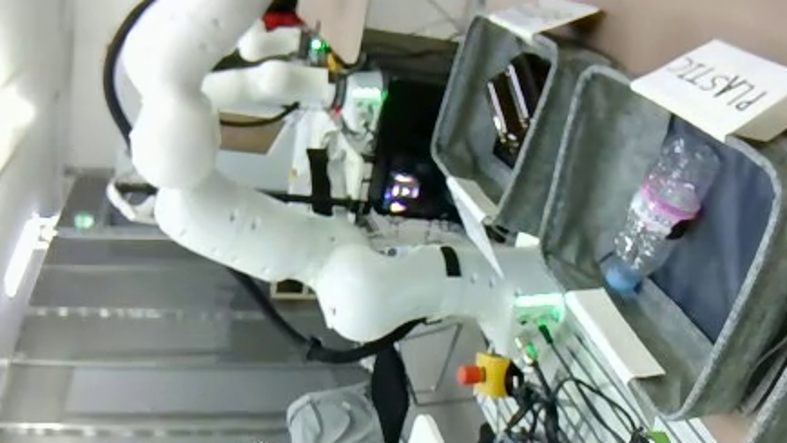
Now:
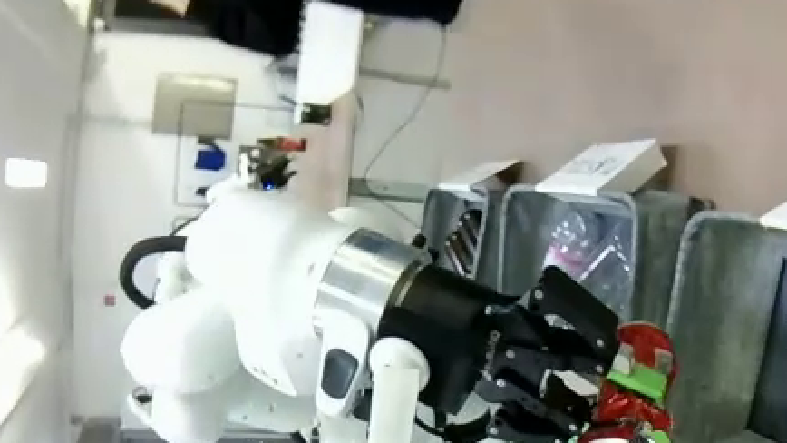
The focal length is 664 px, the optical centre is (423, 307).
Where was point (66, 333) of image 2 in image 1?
[64, 83]
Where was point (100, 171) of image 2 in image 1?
out of view
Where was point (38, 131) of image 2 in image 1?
out of view
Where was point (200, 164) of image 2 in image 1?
out of view
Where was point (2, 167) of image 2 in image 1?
out of view
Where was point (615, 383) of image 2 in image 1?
out of view
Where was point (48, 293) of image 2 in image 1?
[45, 45]
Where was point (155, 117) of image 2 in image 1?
out of view
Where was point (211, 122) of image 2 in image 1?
out of view
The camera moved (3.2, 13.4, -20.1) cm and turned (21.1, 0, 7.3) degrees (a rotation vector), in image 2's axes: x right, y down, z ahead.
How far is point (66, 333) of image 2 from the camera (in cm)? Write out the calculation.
Same point in image 1: (64, 83)
Lens distortion: too large to triangulate
Estimated depth ≈ 505.5 cm
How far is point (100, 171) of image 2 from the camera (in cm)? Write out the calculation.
Same point in image 1: out of view, so can't triangulate
Estimated depth ≈ 494.2 cm
